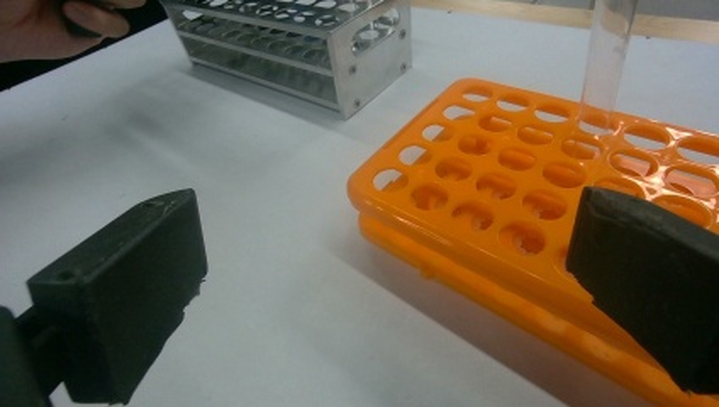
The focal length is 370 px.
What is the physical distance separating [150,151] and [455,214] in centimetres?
27.8

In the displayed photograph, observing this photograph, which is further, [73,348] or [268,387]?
[268,387]

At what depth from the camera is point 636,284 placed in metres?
0.069

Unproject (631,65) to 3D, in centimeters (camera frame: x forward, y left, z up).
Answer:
(30.8, -23.0, 11.6)

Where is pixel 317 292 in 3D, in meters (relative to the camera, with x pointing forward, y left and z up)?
(0.202, 0.022, -0.049)

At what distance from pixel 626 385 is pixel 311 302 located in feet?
0.462

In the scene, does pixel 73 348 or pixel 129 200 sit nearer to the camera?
pixel 73 348

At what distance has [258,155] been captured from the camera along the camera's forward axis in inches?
11.61

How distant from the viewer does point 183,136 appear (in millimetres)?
328

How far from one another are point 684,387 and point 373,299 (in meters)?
0.142

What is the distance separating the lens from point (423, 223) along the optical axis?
164 mm

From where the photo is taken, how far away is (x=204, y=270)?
0.288 ft

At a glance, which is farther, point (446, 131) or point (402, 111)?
point (402, 111)

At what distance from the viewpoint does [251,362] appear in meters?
0.180

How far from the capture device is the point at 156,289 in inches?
2.79

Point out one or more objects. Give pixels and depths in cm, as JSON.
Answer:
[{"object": "metal rack", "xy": [297, 43], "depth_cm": 31.0}]

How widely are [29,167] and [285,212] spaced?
26.5 cm

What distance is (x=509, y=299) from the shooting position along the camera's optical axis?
0.156m
